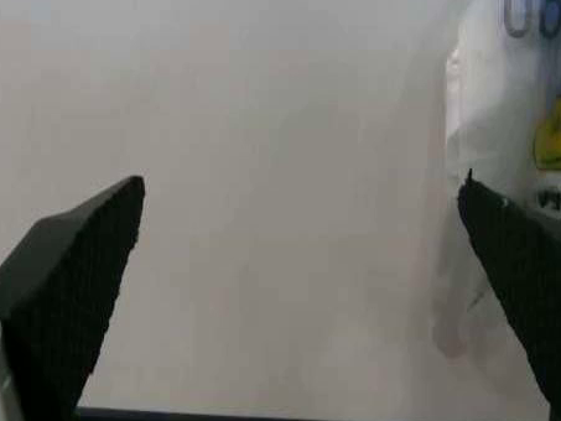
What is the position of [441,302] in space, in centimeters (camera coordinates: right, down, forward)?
(16.4, 7.0, 41.8)

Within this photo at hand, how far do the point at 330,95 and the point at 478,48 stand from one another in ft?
0.47

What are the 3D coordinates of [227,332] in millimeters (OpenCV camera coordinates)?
(-66, 113, 501)

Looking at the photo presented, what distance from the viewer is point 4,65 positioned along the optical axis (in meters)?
0.43

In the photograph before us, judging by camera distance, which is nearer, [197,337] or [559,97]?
[559,97]

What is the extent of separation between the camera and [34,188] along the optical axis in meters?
0.47

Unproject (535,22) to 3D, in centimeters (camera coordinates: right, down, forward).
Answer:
(22.6, -12.5, 35.7)

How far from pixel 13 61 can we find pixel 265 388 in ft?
1.35

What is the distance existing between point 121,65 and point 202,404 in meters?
0.33

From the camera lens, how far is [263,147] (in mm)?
444

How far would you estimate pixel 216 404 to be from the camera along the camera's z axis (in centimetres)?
52.6

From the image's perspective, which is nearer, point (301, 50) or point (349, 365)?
point (301, 50)

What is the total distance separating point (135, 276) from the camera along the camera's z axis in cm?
48.9

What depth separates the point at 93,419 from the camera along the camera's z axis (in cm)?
53.0

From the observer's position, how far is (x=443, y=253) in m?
0.41

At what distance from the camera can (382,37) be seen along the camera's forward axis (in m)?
0.41

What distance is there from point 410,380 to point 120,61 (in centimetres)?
44.1

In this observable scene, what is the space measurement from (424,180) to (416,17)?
0.423 ft

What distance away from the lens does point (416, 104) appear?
0.43m

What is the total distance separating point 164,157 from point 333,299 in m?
0.23
